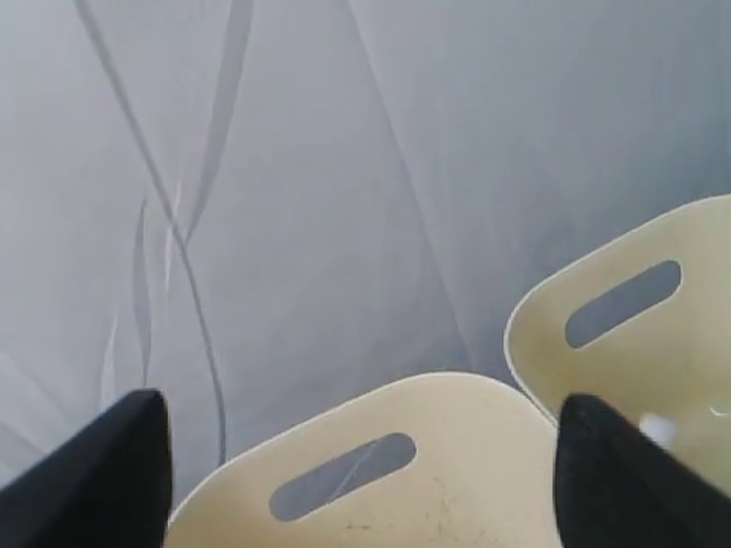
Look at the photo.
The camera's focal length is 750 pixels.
Estimate the camera's range to the spot at (x=699, y=249). Use cm. Number only.
=> 41.3
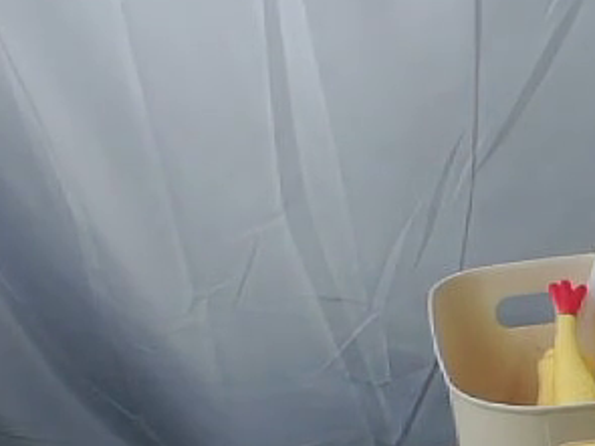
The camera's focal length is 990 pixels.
Estimate the camera's range to the spot at (x=71, y=1). Use cm. Number only.
=> 82.5
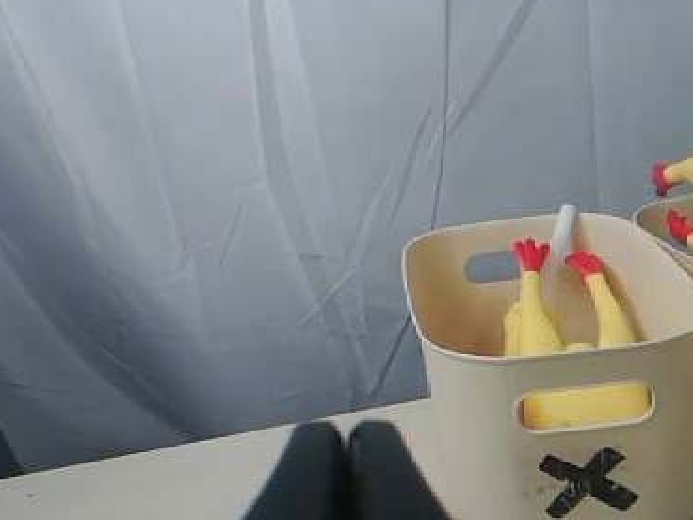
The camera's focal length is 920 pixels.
Estimate the camera's range to the spot at (x=560, y=121). Use cm. Number only.
=> 87.4
